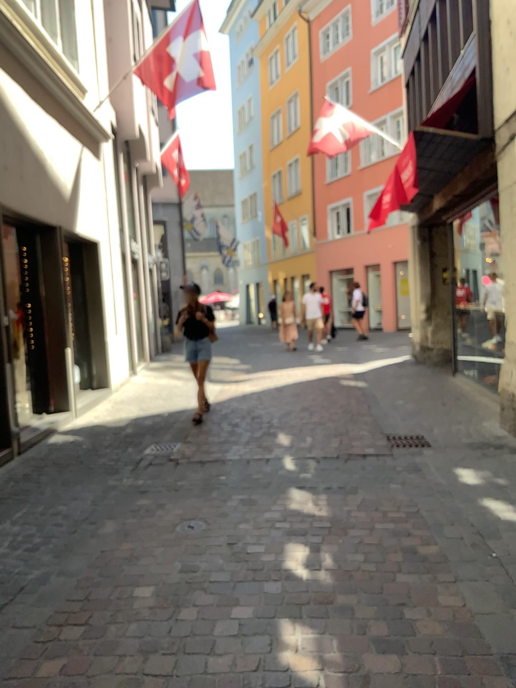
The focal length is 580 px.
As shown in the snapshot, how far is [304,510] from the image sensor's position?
375 cm

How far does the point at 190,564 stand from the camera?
305 centimetres

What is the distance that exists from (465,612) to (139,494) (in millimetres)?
2475

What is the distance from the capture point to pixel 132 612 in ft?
8.55

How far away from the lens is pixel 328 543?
3.23 m

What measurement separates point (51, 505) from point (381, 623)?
2.59 metres

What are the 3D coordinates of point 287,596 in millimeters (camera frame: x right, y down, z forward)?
(130, 1160, 2656)

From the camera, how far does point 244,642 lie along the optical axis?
7.58 ft

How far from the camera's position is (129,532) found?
140 inches

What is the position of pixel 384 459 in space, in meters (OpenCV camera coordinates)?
(1.05, 0.98, 4.88)

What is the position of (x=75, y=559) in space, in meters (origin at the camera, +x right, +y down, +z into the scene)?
(-1.02, 1.20, 3.23)

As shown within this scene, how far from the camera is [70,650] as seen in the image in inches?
93.3

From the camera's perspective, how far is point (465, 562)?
2.96m

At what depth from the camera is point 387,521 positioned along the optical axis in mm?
3512
